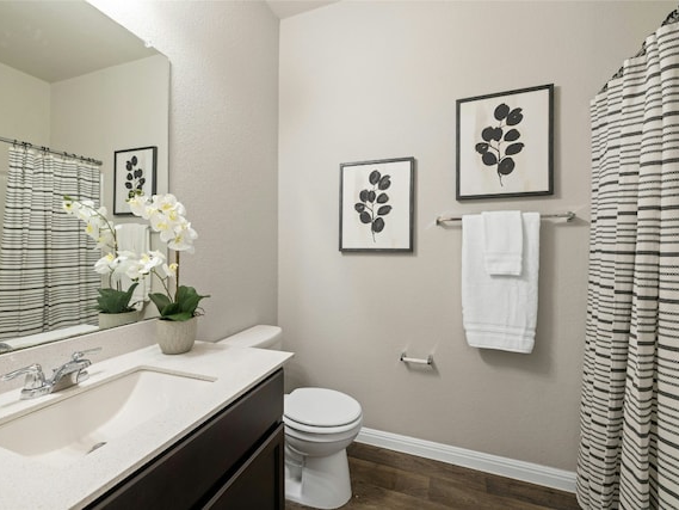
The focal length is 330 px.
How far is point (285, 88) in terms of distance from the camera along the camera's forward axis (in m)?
2.20

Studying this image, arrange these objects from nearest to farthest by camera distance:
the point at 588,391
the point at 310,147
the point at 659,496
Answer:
1. the point at 659,496
2. the point at 588,391
3. the point at 310,147

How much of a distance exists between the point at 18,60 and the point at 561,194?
2.15 metres

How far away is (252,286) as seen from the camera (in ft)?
6.36

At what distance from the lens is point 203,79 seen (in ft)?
5.12

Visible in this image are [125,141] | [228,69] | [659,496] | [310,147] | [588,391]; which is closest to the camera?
[659,496]

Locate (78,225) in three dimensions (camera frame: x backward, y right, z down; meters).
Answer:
(-1.04, -0.84, -0.10)

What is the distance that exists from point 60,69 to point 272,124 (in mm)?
1245

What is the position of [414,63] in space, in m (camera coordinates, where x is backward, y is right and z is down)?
(-1.91, 0.42, -1.08)

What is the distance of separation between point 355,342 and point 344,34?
189 cm

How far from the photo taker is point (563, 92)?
1.66 m

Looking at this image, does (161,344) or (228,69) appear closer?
(161,344)

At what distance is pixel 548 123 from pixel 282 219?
5.12 feet

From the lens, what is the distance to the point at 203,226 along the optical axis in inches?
61.3

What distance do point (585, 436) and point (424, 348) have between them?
77 cm

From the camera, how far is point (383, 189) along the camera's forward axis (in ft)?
6.41

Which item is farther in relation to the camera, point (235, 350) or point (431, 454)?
point (431, 454)

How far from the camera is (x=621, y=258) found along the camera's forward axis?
3.88 feet

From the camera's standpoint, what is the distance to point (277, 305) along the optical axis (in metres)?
2.23

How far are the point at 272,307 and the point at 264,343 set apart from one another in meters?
0.48

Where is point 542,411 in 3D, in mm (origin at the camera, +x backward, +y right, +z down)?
(-1726, 1024, 793)

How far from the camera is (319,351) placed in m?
2.14

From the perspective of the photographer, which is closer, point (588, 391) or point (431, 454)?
point (588, 391)
